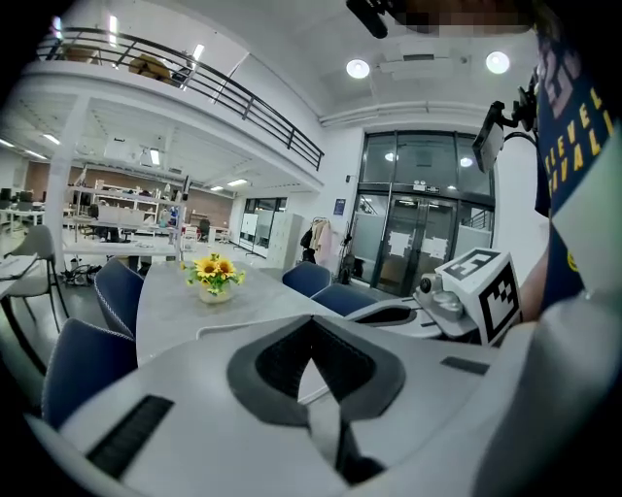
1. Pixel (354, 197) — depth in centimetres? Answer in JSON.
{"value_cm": 385}
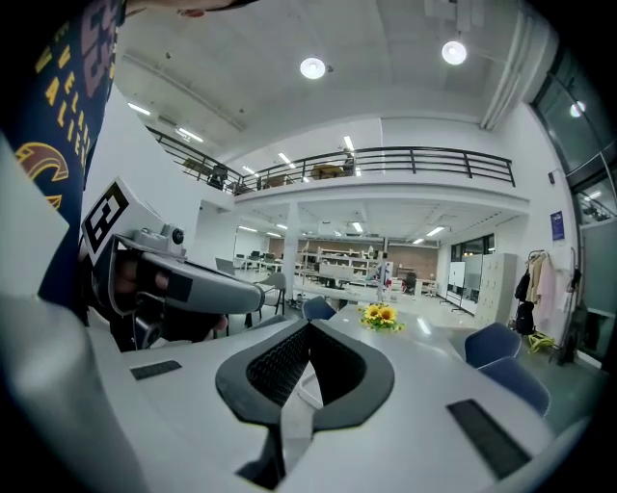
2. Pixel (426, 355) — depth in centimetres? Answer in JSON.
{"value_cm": 38}
